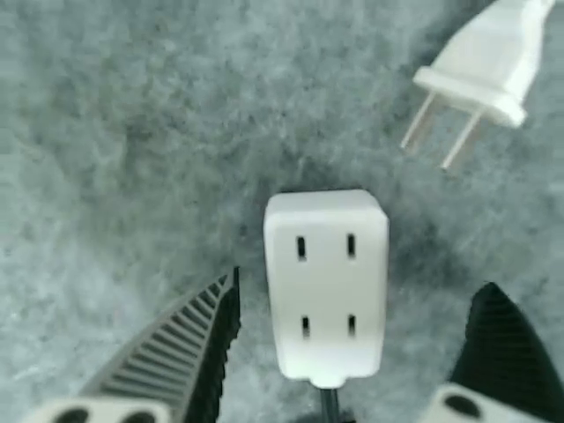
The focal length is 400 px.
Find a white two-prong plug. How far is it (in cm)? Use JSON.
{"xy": [489, 71], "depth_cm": 8.8}
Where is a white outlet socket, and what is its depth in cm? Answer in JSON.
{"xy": [326, 282], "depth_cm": 10.3}
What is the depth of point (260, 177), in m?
0.118
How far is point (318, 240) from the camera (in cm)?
10.0
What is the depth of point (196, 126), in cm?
11.5
